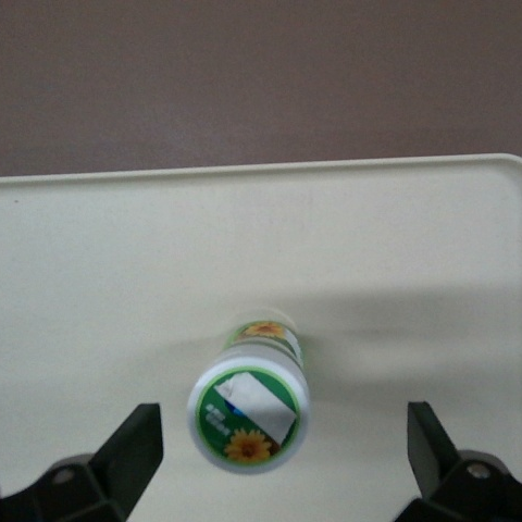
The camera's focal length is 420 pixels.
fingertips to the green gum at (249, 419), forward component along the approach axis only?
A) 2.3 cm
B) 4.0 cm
A
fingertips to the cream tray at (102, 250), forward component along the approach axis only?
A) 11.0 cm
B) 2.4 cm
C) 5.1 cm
A
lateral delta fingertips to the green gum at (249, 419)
1.8 cm to the left
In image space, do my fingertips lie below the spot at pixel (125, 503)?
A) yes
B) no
B
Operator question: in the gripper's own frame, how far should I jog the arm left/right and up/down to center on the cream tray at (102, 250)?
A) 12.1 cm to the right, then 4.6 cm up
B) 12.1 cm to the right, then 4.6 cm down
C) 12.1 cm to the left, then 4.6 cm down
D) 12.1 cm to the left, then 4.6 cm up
D
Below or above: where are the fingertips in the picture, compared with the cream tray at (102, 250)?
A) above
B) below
B
